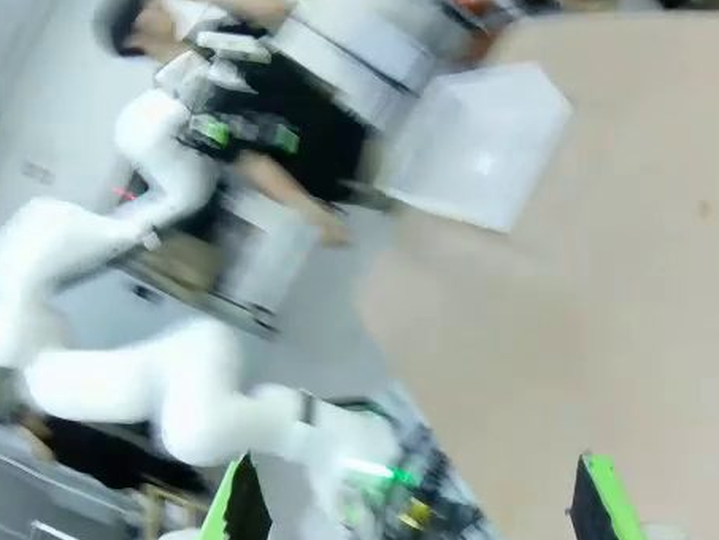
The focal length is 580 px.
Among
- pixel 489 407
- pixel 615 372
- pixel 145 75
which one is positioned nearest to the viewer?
pixel 615 372

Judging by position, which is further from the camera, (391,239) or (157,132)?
(391,239)

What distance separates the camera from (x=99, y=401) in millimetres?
763

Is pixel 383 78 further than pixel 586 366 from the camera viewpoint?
Yes

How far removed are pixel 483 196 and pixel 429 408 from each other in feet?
0.988

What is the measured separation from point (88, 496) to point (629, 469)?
3.261 metres

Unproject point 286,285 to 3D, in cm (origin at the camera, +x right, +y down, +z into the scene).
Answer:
(-53.1, 10.7, 416.5)

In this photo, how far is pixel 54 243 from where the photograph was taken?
808mm

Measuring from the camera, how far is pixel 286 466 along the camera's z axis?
294.0cm

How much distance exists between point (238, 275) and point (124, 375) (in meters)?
3.343

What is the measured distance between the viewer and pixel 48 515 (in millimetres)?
2643

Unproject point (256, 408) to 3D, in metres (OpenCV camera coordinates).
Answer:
(-0.154, 0.202, 0.823)

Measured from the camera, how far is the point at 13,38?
9.222 ft

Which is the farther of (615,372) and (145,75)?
(145,75)

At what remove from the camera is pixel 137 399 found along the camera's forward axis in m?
0.779

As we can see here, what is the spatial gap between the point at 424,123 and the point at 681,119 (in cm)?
46.8

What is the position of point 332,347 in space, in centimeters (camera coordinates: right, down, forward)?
(-14.6, 40.8, 305.1)

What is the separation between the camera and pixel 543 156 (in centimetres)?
69.3

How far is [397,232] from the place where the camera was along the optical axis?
965mm

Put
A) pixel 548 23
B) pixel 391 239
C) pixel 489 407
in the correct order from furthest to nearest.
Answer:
pixel 391 239 > pixel 548 23 > pixel 489 407

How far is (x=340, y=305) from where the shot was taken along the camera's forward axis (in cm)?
321.0

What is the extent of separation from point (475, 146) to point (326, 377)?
88.50 inches

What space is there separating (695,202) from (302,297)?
3452 mm
